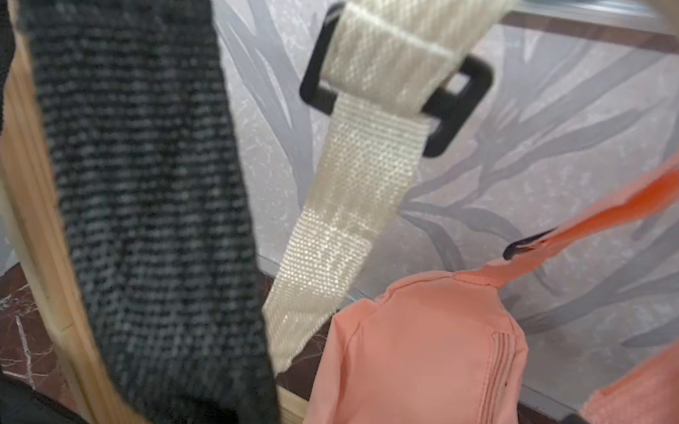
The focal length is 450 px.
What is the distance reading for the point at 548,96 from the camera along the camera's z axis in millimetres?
408

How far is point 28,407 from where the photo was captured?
10.21 inches

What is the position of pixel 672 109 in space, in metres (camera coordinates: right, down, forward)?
(0.233, -0.072, 0.385)

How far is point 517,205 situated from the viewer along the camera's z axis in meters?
0.472

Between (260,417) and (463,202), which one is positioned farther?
(463,202)

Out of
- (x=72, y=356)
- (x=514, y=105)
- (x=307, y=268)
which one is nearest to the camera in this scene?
(x=307, y=268)

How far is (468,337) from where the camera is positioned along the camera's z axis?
0.415m

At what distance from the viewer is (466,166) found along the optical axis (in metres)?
0.470

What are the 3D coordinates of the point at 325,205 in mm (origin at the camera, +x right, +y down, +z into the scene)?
(-5, -2, 137)

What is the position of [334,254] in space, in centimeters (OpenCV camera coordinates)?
(-0.3, 1.2, 14.6)

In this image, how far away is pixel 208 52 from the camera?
58 mm

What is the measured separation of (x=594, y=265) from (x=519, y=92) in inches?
6.78

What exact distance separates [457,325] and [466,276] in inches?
2.30

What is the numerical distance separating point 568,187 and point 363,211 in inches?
14.33

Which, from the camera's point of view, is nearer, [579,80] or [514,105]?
[579,80]

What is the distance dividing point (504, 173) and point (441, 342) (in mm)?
157

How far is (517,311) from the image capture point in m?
0.537

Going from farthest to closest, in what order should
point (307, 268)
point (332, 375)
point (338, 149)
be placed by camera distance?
1. point (332, 375)
2. point (307, 268)
3. point (338, 149)

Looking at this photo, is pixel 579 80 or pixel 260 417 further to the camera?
pixel 579 80

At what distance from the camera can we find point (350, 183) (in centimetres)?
12.8

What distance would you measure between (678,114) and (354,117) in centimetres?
36.1

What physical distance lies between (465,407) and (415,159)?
1.046 ft

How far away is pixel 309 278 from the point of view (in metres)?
0.153
